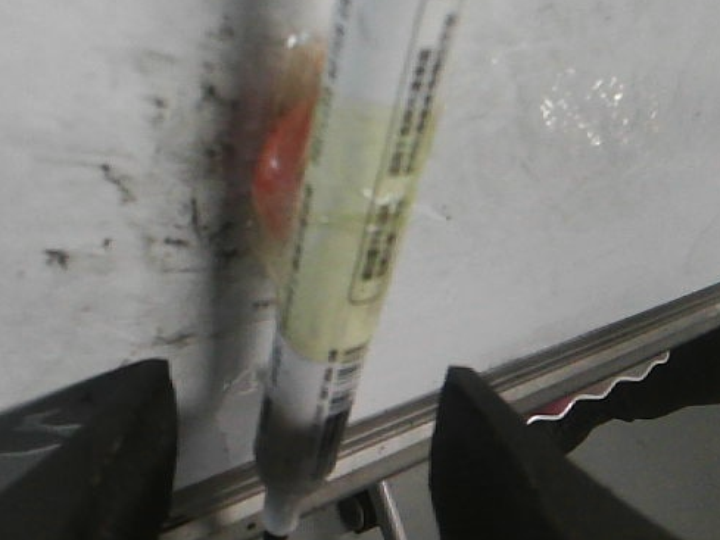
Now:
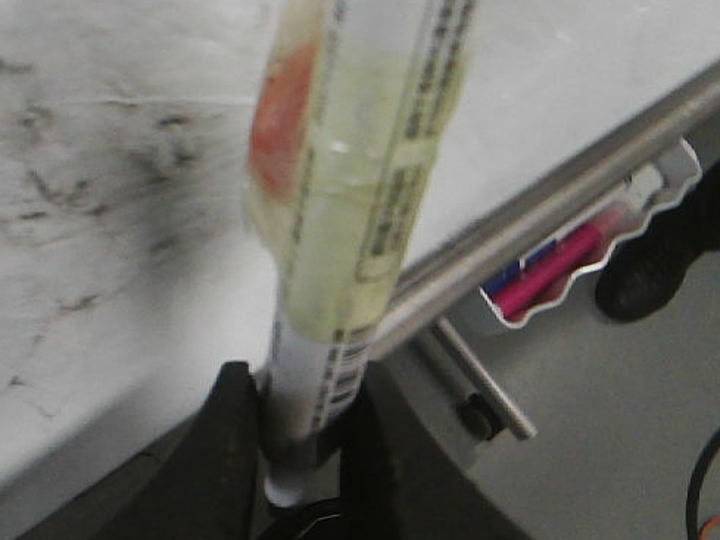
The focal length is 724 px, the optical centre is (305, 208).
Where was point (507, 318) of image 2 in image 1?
hidden
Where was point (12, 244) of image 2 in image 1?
[145, 264]
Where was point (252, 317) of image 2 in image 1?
hidden
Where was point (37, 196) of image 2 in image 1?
[188, 224]
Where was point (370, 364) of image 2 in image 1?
on the gripper
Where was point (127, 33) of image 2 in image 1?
hidden
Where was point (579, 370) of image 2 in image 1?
hidden
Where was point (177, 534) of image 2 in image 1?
on the gripper
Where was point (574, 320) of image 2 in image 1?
hidden
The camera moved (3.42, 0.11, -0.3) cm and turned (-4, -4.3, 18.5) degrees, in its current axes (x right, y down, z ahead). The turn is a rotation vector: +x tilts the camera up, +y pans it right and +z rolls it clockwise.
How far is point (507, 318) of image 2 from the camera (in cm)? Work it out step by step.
Match in image 1: hidden, so can't triangulate
Depth by eye ≈ 37.8 cm
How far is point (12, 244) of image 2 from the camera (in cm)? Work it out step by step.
Match in image 1: (145, 264)
Lens distortion: small
Corrected for the turn = (145, 264) rotated by (4, 4.3, -18.5) degrees = (218, 252)
Shift in x = 218 - 12 = 206 px
Pixels from centre = 218 - 305 = -87 px
Depth = (focal length · move right - pixels from centre · move ahead) / shift = (724 · 3.42 - (-87) · (-0.3)) / 206 = (2476.08 - 26.1) / 206 = 2449.98 / 206 = 11.9 cm
